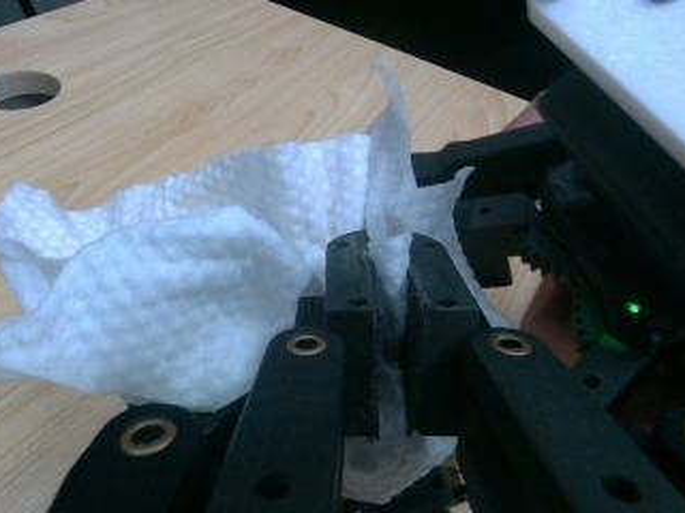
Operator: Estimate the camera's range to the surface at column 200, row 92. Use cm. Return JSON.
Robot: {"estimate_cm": 33.8}
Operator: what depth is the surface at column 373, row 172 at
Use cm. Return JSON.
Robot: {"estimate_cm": 12.9}
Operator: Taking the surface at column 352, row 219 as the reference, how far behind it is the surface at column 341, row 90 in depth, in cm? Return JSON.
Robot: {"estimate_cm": 24.1}
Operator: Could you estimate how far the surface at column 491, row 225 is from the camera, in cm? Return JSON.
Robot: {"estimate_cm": 12.6}
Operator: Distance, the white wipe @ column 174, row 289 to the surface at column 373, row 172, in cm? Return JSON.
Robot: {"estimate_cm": 6.1}
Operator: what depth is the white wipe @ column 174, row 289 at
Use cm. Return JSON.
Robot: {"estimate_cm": 11.7}
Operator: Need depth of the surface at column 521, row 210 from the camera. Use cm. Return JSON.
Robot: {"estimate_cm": 12.6}
